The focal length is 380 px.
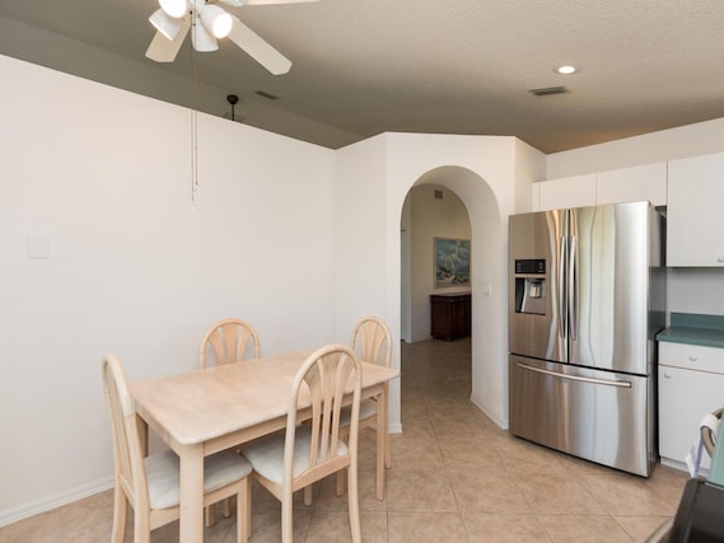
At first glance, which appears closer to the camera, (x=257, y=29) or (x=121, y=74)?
(x=257, y=29)

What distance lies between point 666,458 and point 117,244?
390 cm

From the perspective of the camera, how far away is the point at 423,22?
2299 millimetres

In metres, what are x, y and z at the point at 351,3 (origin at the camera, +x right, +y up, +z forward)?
(-0.06, 1.52, 2.17)

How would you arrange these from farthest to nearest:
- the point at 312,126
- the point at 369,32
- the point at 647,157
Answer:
the point at 312,126 > the point at 647,157 > the point at 369,32

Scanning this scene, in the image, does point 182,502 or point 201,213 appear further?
point 201,213

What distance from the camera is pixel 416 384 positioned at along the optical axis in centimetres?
440

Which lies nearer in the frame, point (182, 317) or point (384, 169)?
point (182, 317)

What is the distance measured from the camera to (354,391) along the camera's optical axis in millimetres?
1827

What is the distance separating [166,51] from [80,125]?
0.83 m

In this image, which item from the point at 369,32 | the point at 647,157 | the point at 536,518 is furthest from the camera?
the point at 647,157

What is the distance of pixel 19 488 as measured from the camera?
2.13 m

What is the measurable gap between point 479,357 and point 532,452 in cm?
100

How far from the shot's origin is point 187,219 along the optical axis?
2714 millimetres

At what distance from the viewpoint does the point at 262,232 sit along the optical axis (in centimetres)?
313

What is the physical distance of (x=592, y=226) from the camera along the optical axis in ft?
8.31

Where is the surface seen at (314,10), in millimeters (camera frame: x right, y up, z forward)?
(-273, 1524, 2239)

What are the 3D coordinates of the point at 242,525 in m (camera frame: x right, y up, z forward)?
(-0.52, -1.10, 1.67)

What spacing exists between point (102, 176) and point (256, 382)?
1578 mm

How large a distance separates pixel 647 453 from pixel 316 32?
11.3 feet

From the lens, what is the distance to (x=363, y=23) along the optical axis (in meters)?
2.35

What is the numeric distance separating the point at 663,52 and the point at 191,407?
346cm

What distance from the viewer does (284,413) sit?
166 cm
